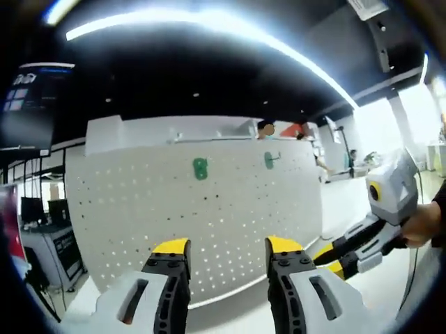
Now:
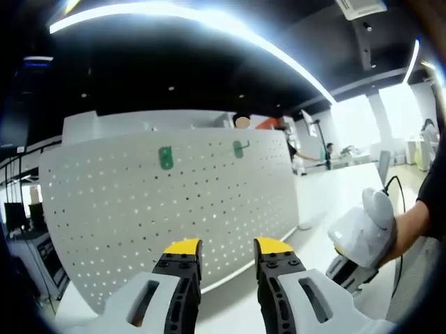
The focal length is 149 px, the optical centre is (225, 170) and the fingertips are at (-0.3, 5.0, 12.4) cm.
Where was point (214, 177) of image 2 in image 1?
[246, 188]
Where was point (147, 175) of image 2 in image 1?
[181, 185]
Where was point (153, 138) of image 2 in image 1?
[187, 150]
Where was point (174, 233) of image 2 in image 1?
[205, 241]
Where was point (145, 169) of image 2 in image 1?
[180, 179]
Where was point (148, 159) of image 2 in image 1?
[183, 170]
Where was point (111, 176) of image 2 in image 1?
[143, 185]
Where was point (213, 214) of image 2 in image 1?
[243, 223]
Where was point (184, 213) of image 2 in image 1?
[215, 223]
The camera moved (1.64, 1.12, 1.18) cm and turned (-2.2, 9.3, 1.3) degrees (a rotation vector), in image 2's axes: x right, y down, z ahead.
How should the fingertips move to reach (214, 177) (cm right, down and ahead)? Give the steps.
In image 1: (246, 188)
Lens distortion: small
With the camera's turn undone = (246, 188) rotated by (2.2, -9.3, -1.3) degrees = (222, 182)
Shift in x = 222 - 214 = 8 px, too small to triangulate
Depth ≈ 32.1 cm
Right of the camera = (x - centre x) · depth / focal length = (214 - 225) · 32.1 / 149 = -2.4 cm
Down from the camera = (y - centre y) · depth / focal length = (177 - 170) · 32.1 / 149 = 1.5 cm
Offset = (right, down, depth) - fingertips = (-2.4, 1.5, 32.1) - (-0.3, 5.0, 12.4) = (-2.1, -3.5, 19.7) cm
Between the fingers? no
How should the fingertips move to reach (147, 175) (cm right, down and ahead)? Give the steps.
In image 1: (181, 185)
Lens distortion: small
With the camera's turn undone = (181, 185) rotated by (2.2, -9.3, -1.3) degrees = (154, 181)
Shift in x = 154 - 147 = 7 px, too small to triangulate
Depth ≈ 24.1 cm
Right of the camera ≈ -14.2 cm
Down from the camera ≈ 0.9 cm
Offset = (right, down, depth) - fingertips = (-14.2, 0.9, 24.1) - (-0.3, 5.0, 12.4) = (-13.9, -4.1, 11.7) cm
Between the fingers? no
